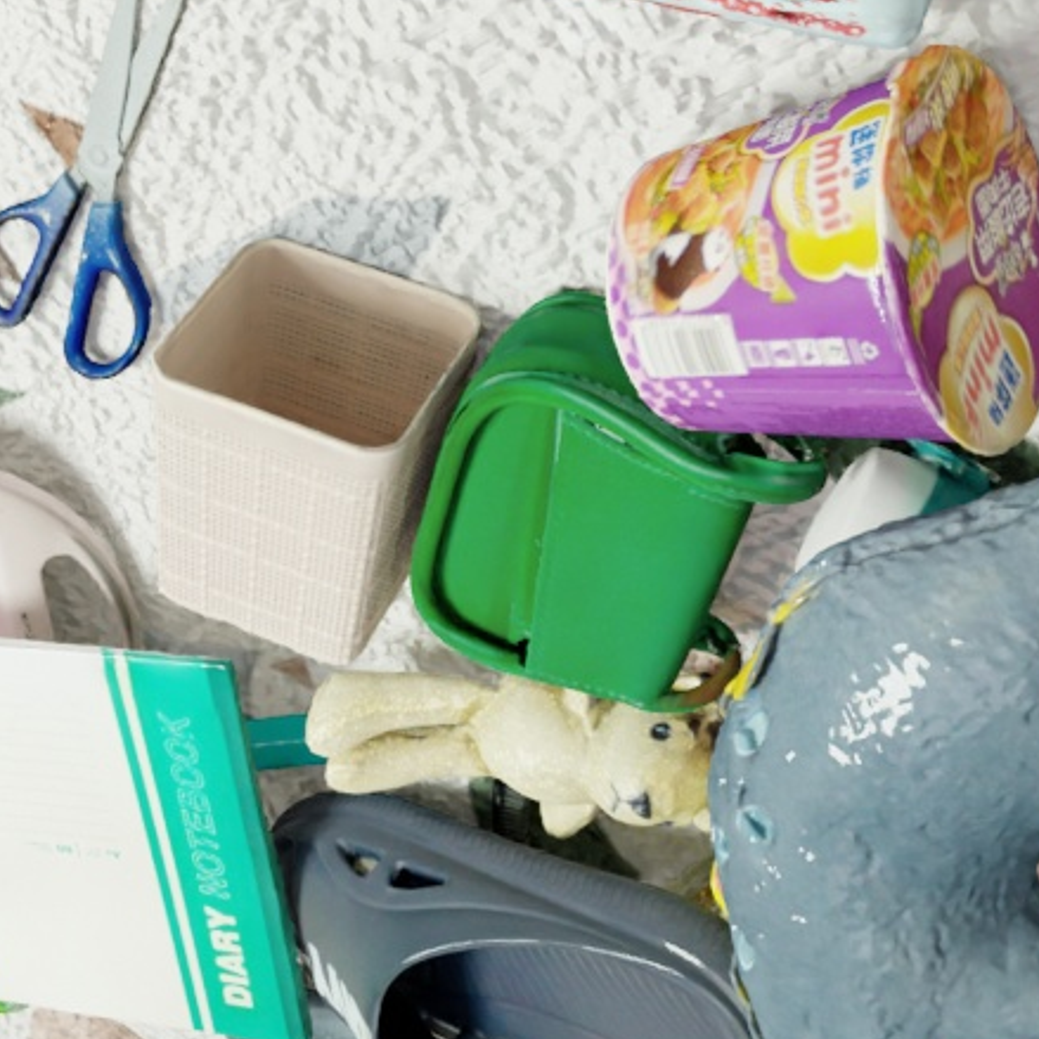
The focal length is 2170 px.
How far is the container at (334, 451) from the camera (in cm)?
75.0
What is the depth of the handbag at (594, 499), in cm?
71.9
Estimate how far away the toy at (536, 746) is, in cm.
79.6
